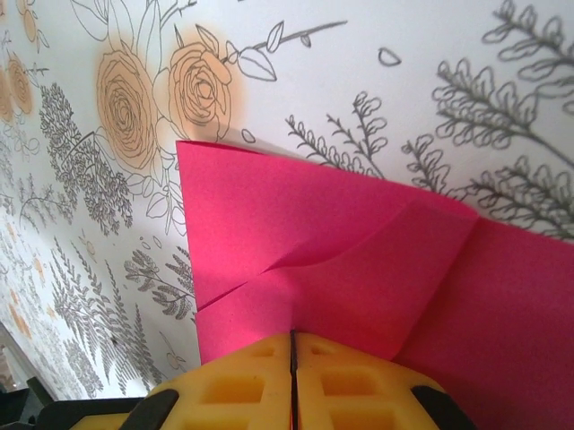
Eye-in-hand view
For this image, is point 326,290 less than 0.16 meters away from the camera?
yes
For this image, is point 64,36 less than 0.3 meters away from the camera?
yes
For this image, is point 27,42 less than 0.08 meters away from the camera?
no
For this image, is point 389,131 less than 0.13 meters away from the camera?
yes
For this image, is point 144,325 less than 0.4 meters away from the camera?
yes
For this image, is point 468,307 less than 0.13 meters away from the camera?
yes
